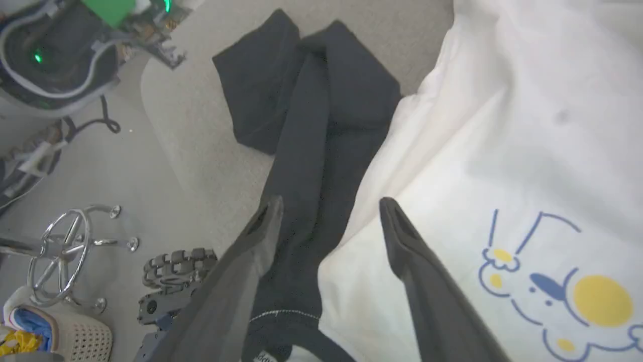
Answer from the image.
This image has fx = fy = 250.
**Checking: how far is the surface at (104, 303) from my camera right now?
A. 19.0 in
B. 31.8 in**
B. 31.8 in

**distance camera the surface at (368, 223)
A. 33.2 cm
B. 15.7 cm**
B. 15.7 cm

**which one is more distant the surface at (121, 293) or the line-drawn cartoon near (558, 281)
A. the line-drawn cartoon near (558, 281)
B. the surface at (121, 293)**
B. the surface at (121, 293)

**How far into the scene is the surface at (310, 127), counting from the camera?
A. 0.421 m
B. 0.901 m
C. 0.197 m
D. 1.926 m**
C. 0.197 m

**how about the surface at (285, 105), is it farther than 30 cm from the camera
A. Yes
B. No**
B. No

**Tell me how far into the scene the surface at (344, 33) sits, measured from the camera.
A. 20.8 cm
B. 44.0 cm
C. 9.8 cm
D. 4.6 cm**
A. 20.8 cm

